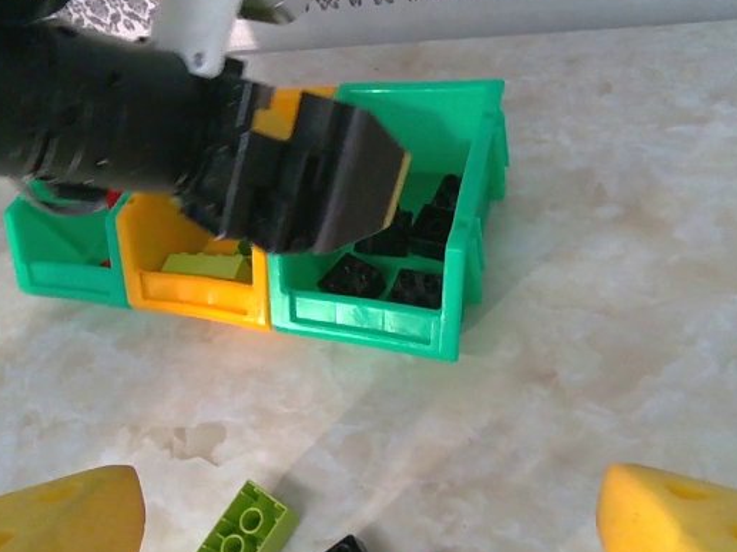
Of the spot at column 646, row 50 and the lime lego at column 235, row 549, the more distant from the viewpoint is the spot at column 646, row 50.
Of the spot at column 596, row 539 and the spot at column 60, row 287, the more distant from the viewpoint is the spot at column 60, row 287.
Of the spot at column 676, row 454 and the spot at column 2, row 16, the more distant from the viewpoint is the spot at column 676, row 454.
